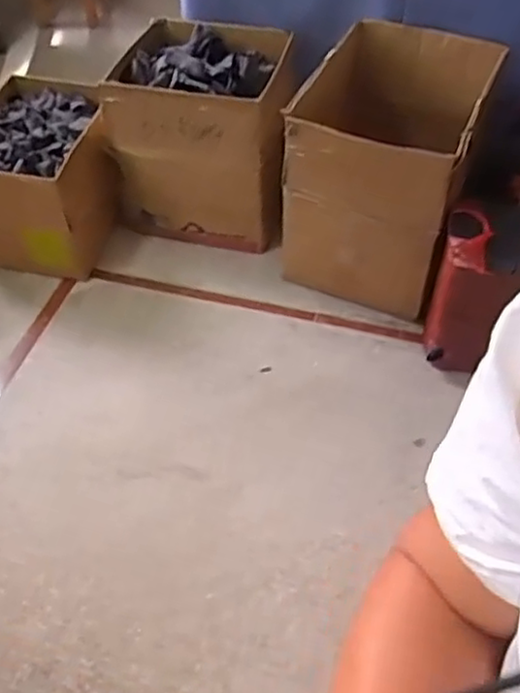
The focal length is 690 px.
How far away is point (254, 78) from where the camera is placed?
1.71 meters

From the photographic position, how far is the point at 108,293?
1761 millimetres

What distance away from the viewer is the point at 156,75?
1624 millimetres

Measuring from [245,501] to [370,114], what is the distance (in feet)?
3.05

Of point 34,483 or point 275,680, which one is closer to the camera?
point 275,680

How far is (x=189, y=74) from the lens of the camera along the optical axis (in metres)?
1.68

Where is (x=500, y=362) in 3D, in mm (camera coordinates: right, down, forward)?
(99, 6, 283)

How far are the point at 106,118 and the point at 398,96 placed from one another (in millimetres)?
699

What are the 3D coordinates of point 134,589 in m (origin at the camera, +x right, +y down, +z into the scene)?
(-0.232, 0.449, 1.306)

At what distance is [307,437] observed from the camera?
4.897 ft

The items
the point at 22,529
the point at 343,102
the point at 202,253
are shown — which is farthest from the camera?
the point at 202,253

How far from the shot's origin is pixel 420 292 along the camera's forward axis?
1674mm

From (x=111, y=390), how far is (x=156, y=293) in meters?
0.34

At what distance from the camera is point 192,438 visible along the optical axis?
149.6 cm

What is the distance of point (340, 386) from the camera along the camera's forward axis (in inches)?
61.66

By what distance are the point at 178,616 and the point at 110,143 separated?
3.530ft

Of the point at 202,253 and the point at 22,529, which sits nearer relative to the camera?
the point at 22,529

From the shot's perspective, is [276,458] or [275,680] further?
[276,458]

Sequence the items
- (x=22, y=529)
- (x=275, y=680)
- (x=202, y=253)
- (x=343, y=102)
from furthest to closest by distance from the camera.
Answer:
1. (x=202, y=253)
2. (x=343, y=102)
3. (x=22, y=529)
4. (x=275, y=680)

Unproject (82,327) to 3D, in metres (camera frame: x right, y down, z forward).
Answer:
(-0.424, -0.048, 1.653)

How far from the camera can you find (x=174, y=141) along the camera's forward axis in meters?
1.61

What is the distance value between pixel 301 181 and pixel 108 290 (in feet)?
1.93

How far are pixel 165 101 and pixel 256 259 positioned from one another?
0.48m
